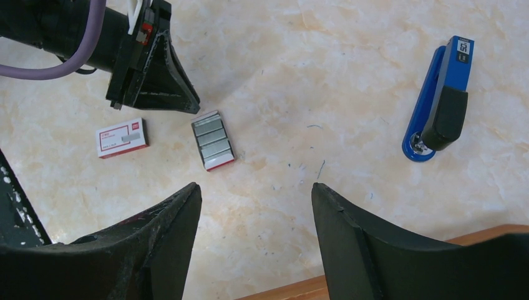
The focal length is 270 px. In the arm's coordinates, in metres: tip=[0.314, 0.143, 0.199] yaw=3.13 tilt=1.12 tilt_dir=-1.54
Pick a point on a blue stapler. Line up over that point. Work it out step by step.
Blue stapler: pixel (439, 99)
Going straight down, the gripper lands at: (274, 206)
Gap right in the image ≈ 0.176 m
Gap up in the image ≈ 0.103 m
Image right, in the arm's axes = (cos(yaw), sin(yaw)) = (cos(3.13), sin(3.13)) = (-1.000, 0.012)
Image up, in the arm's axes = (-sin(yaw), cos(yaw)) = (-0.012, -1.000)
Move = gap right * image right + gap up * image up = 0.176 * (-1.000, 0.012) + 0.103 * (-0.012, -1.000) = (-0.177, -0.101) m
Target = tip + move = (0.314, 0.143) + (-0.177, -0.101) = (0.137, 0.042) m
Length of the move = sqrt((-0.177)^2 + (-0.101)^2) = 0.204 m
Lined up before moving (within 0.02 m)? 0.204 >= 0.02, so no
